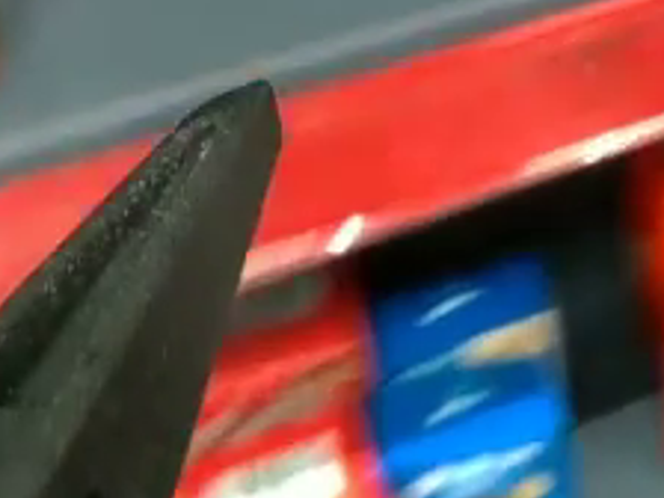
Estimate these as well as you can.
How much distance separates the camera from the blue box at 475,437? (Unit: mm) 503 millimetres
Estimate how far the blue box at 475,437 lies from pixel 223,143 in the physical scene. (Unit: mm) 409 millimetres
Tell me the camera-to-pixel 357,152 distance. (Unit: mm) 257 millimetres
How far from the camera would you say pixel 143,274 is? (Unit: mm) 100 millimetres
